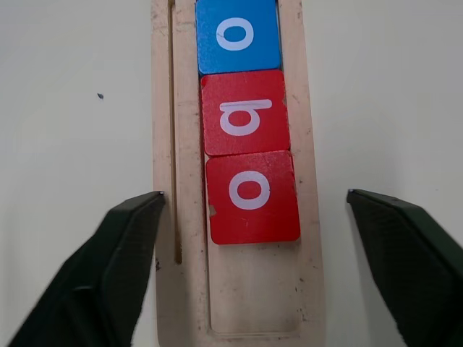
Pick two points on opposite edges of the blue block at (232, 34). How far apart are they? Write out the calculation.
Actual span ≈ 2.9 cm
Edges: (197, 37), (278, 32)
Span in the image = sqrt((278 - 197)^2 + (37 - 32)^2) = 81 px
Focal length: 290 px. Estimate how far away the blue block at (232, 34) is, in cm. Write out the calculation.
Depth = focal length * actual span / span in the image = 290 * 2.9 / 81 = 10.4 cm
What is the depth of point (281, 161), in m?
0.10
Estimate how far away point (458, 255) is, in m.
0.06
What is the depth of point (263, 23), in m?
0.10
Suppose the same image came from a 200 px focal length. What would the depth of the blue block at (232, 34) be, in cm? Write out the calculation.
Depth = focal length * actual span / span in the image = 200 * 2.9 / 81 = 7.2 cm
